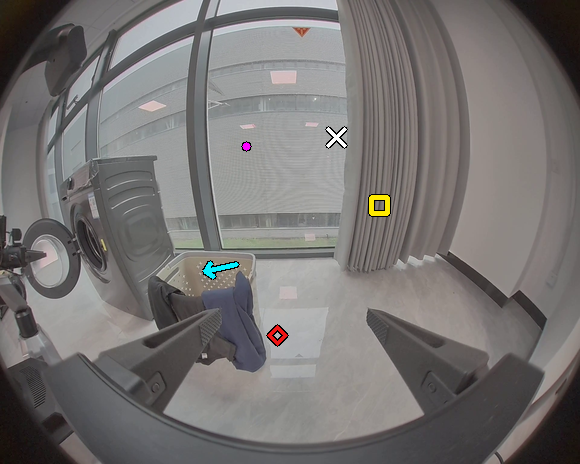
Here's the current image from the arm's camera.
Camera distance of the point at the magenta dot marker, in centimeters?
100.8 centimetres

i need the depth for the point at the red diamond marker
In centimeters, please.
63.6 centimetres

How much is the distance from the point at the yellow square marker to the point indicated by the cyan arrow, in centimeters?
102.2 centimetres

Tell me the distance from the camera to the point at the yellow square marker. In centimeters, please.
86.7 centimetres

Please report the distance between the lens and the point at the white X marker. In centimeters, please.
97.9 centimetres

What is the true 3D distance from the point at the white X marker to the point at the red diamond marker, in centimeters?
124.2 centimetres

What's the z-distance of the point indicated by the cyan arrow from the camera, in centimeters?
68.2 centimetres

